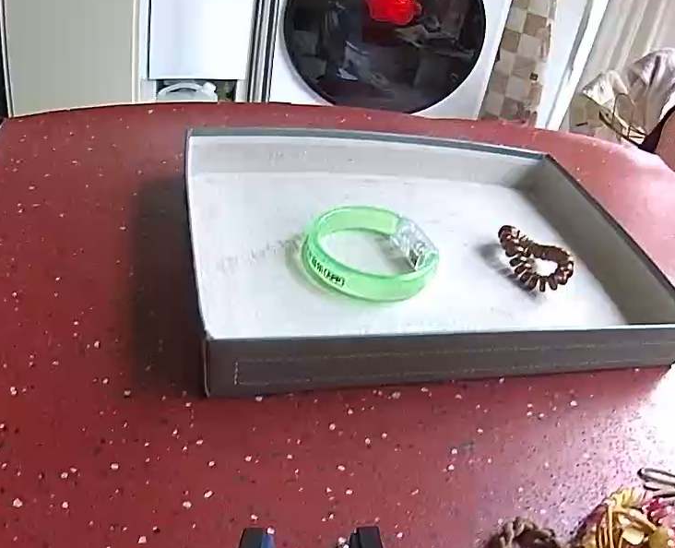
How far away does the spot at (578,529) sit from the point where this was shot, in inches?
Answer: Approx. 8 in.
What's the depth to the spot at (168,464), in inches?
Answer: Approx. 8 in.
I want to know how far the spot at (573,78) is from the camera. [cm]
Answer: Approx. 159 cm.
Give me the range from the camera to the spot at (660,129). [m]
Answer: Approx. 0.99 m.
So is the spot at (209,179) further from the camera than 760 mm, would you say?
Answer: No.
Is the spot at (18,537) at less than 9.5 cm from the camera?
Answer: No.
